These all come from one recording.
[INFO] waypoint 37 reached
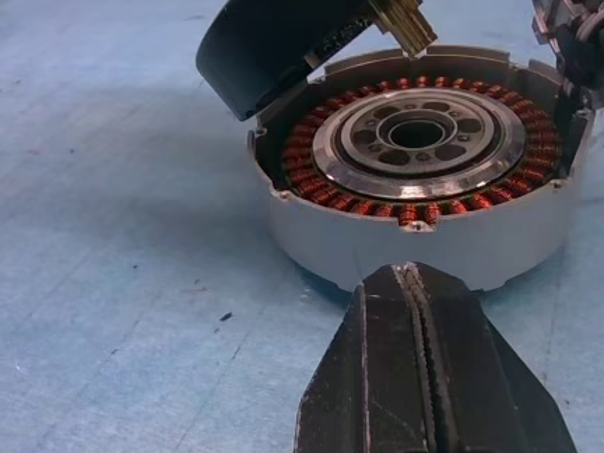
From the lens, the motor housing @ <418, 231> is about 0.120 m away.
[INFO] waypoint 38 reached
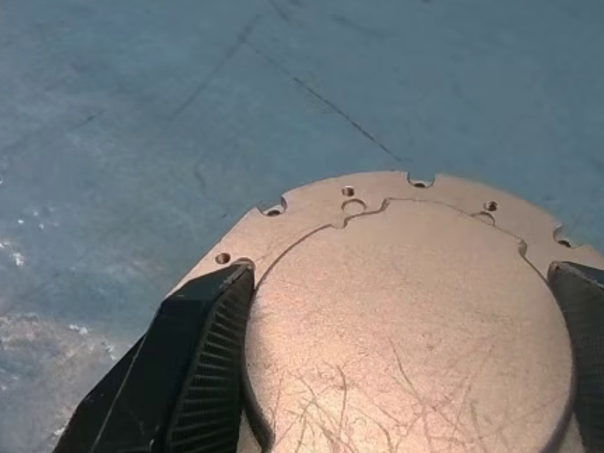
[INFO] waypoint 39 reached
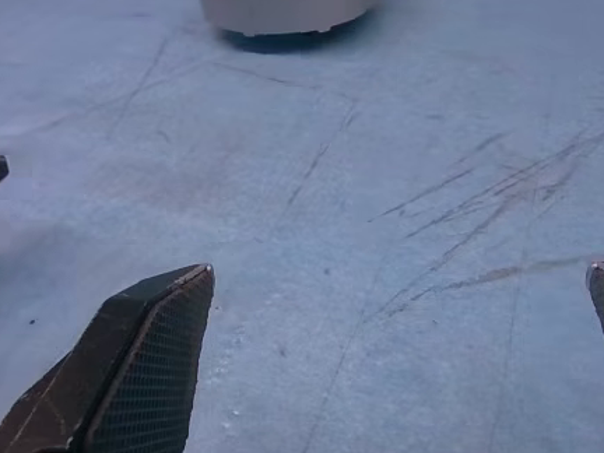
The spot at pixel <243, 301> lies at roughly 0.158 m from the camera.
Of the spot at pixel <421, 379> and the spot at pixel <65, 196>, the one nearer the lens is the spot at pixel <421, 379>.
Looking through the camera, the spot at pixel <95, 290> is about 0.167 m away.
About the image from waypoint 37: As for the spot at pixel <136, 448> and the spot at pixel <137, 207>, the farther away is the spot at pixel <137, 207>.
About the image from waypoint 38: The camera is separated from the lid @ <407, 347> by 0.094 m.
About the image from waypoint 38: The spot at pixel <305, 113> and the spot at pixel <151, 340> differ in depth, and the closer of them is the spot at pixel <151, 340>.
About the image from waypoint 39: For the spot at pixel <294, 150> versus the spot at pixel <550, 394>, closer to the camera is the spot at pixel <550, 394>.
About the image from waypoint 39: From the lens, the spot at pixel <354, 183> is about 0.192 m away.
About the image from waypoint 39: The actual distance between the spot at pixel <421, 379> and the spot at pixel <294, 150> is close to 0.106 m.
